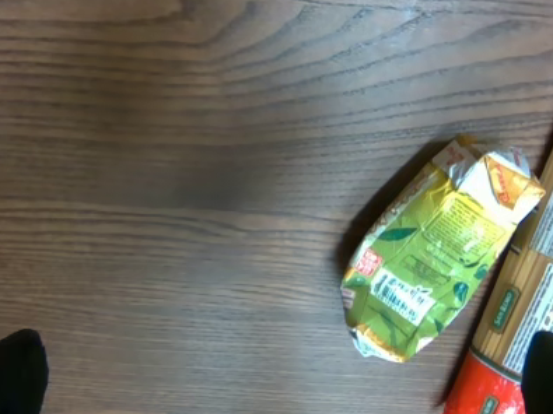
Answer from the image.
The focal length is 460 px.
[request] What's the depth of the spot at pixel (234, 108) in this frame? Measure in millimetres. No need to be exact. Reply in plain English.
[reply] The camera is 264 millimeters from the spot at pixel (234, 108).
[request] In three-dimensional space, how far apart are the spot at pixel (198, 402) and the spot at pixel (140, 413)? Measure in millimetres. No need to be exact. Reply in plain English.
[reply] Roughly 45 millimeters.
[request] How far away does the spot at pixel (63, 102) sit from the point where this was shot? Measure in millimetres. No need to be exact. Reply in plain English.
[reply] Around 263 millimeters.
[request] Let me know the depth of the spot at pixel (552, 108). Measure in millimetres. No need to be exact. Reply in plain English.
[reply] It's roughly 263 millimeters from the lens.
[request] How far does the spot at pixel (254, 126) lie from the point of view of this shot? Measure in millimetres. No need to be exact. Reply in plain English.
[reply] 268 millimeters.
